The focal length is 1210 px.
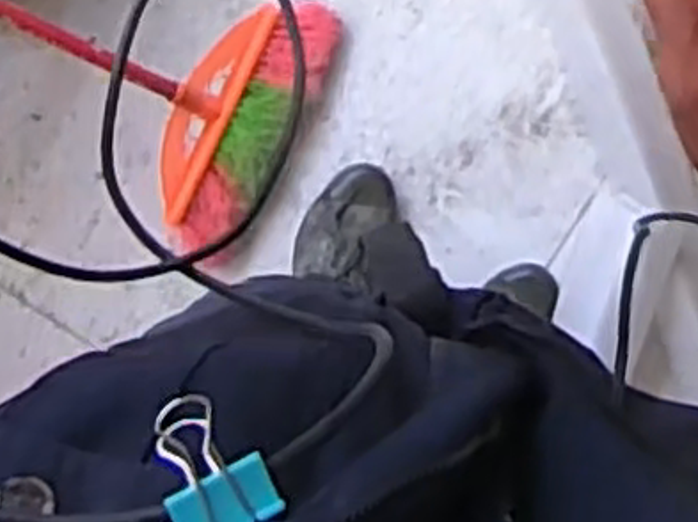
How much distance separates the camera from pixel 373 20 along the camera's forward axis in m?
1.393

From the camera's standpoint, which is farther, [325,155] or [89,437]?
[325,155]

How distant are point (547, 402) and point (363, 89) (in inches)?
41.18

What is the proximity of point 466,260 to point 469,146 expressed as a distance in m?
0.132

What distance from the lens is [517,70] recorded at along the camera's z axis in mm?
1390

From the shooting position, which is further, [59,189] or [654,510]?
[59,189]

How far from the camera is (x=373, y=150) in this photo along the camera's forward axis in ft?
4.632

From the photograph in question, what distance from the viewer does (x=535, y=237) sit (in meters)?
1.398

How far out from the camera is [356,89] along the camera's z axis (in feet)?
4.613

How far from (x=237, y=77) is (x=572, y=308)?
0.450m

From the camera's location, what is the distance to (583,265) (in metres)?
1.331

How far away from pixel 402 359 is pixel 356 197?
965 mm

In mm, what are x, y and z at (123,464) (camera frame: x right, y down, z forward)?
(-57, 51, 307)

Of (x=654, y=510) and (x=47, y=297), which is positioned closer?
(x=654, y=510)

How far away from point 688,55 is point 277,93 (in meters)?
0.963

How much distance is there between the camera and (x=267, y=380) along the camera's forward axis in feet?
1.178

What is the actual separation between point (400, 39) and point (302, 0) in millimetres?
122

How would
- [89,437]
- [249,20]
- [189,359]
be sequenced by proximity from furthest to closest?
[249,20], [189,359], [89,437]

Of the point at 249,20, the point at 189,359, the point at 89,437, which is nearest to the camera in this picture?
the point at 89,437

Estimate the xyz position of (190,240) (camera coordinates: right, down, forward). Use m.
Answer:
(-0.179, -0.023, 1.363)

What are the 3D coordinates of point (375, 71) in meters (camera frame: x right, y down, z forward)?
(0.031, -0.221, 1.403)

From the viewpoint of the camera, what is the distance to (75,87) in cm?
142.3

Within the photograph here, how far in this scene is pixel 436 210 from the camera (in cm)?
140.9
